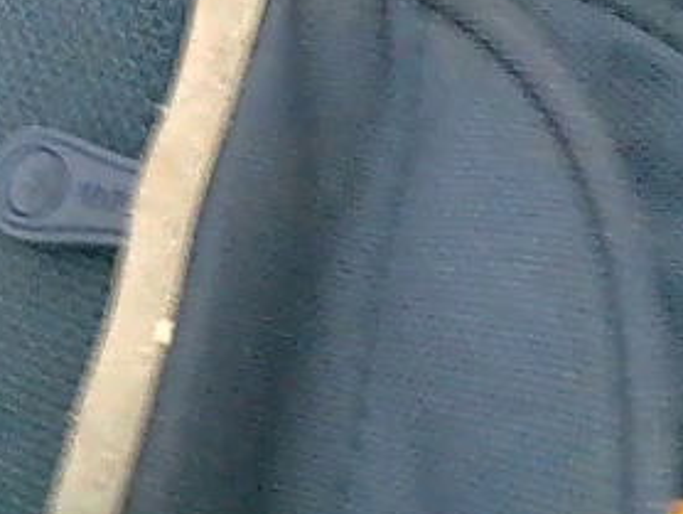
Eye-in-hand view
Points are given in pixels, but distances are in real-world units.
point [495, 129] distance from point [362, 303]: 0.022 meters
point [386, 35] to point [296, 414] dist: 0.041 meters
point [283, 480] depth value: 0.095 meters
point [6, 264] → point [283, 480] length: 0.042 meters
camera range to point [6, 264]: 0.110 meters
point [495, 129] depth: 0.095 meters
